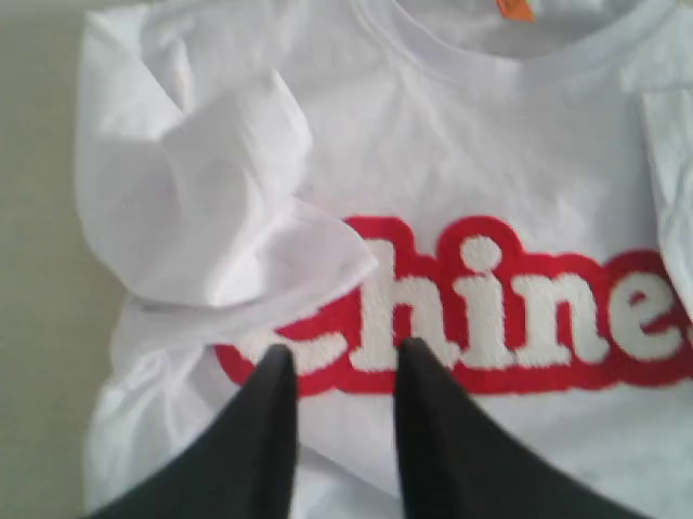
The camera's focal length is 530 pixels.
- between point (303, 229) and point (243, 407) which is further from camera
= point (303, 229)
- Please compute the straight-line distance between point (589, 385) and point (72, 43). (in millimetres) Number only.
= 303
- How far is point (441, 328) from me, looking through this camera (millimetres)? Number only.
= 244
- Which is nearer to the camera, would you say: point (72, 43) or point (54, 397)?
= point (54, 397)
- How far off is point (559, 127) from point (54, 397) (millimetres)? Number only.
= 266
